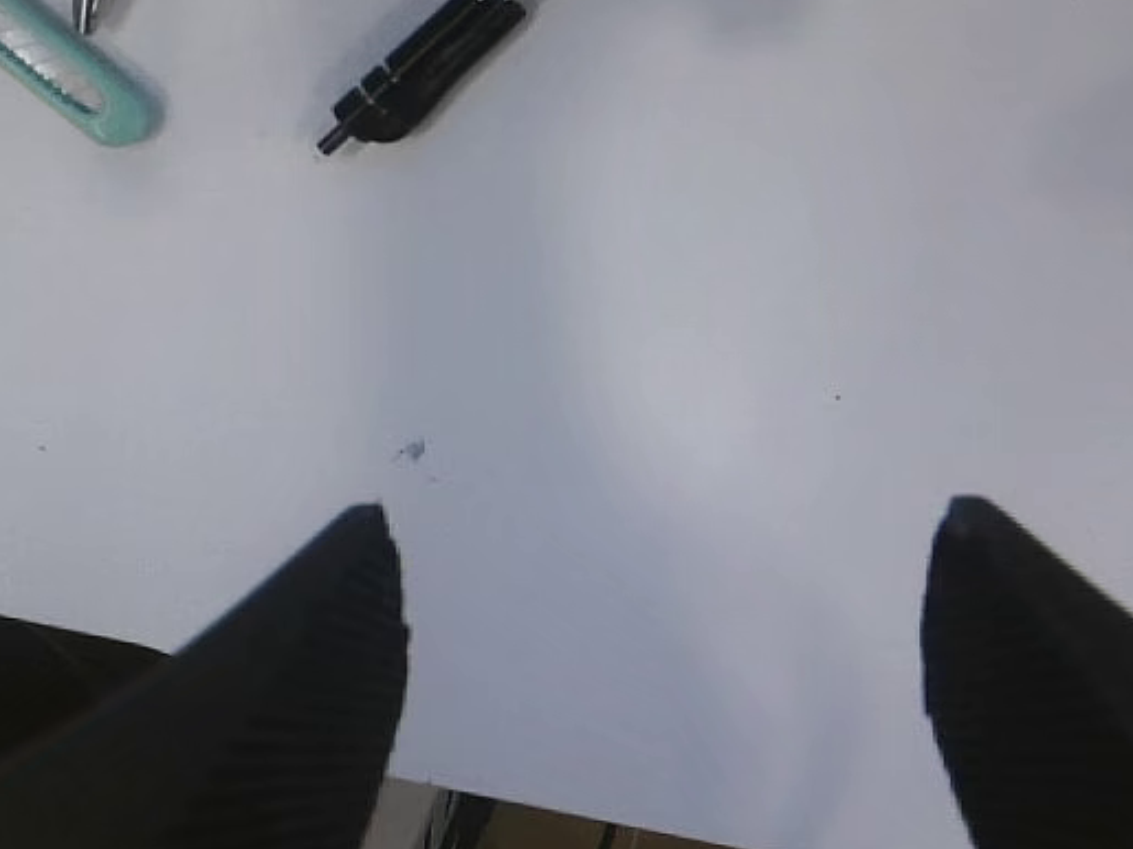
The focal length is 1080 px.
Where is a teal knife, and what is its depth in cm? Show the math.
Location: (49, 38)
Endpoints: (18, 78), (65, 22)
Size in pixels = √((65 − 18)² + (78 − 22)²) = 73 px
Actual size ≈ 1.6 cm
Depth = focal length × actual size / size in pixels = 1080 × 1.6 / 73 = 23.7 cm
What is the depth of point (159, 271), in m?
0.269
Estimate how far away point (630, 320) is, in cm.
27.7
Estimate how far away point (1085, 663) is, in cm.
8.4
